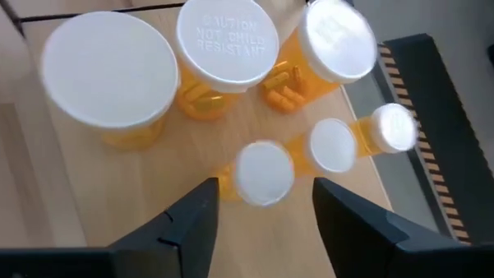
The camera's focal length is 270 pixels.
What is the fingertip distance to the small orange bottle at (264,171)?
11 millimeters
